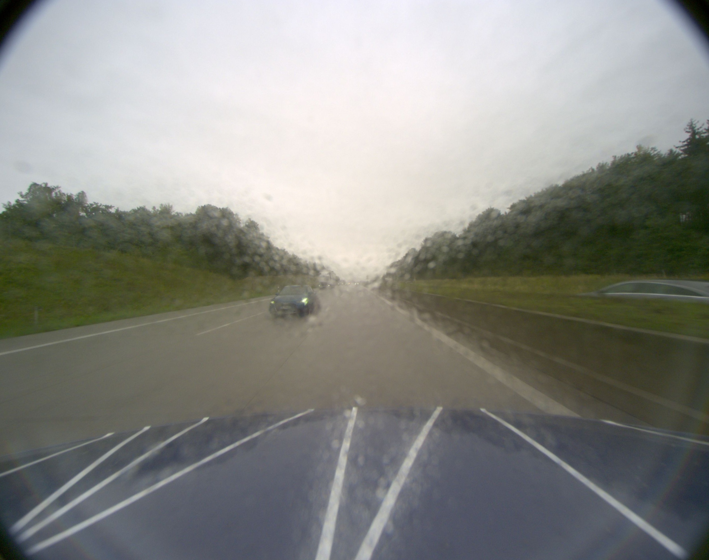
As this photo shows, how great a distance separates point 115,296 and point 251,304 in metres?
9.09

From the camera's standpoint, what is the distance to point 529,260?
186 feet

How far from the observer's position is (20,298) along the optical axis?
520 inches

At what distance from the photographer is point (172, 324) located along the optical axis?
11159mm

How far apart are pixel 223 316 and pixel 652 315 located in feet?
50.1

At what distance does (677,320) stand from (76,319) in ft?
74.0

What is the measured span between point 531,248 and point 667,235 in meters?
28.1

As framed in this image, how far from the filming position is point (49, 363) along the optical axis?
583 cm

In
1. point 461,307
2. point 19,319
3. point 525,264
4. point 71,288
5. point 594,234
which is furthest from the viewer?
point 525,264

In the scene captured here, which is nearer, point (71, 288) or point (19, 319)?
point (19, 319)

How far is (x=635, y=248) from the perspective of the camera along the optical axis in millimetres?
33904

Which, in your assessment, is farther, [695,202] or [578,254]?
[578,254]

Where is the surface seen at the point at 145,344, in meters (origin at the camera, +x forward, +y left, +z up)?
(7.40, 6.26, -1.82)

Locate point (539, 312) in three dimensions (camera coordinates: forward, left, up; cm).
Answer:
(527, -389, -64)

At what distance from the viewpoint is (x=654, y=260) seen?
30.5 m

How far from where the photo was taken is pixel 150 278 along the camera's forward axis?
78.9 ft

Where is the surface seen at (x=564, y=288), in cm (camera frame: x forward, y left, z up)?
(3067, -2572, -68)

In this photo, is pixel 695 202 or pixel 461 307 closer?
pixel 461 307

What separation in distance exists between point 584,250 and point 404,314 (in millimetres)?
49708

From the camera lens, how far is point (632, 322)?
4.18 meters

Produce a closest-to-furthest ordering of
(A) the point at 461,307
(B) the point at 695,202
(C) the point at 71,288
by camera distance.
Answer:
1. (A) the point at 461,307
2. (C) the point at 71,288
3. (B) the point at 695,202

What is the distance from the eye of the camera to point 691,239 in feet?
97.0

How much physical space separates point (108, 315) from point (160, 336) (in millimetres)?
10684
